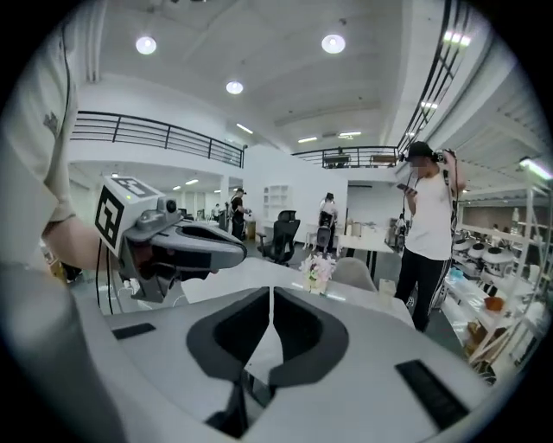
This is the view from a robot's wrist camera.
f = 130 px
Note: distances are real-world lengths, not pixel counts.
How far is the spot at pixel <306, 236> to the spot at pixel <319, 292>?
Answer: 3.35 metres
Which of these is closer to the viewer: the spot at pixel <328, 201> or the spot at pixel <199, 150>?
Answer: the spot at pixel <328, 201>
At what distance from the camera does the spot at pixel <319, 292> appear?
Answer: 0.59 metres
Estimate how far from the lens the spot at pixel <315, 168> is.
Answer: 3.50 metres
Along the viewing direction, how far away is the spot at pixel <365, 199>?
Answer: 4.75 metres
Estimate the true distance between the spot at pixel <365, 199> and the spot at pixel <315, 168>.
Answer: 2.92 metres
